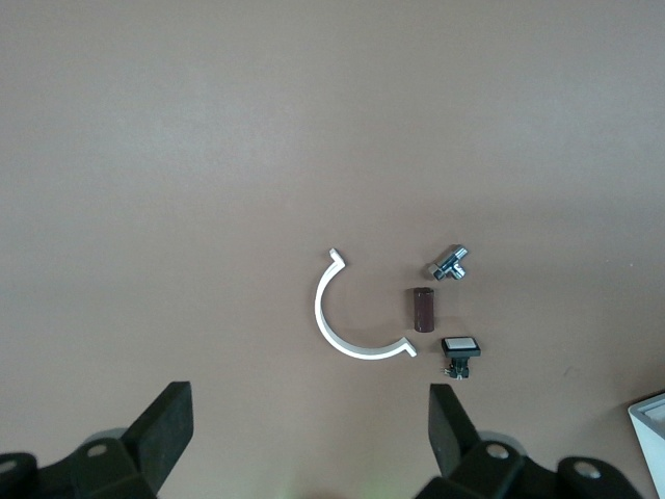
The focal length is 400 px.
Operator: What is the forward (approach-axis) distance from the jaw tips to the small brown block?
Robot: around 0.415 metres
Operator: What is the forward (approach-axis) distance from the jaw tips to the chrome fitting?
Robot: around 0.415 metres
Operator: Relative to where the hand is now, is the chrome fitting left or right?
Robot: right
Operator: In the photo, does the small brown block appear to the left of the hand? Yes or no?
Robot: no
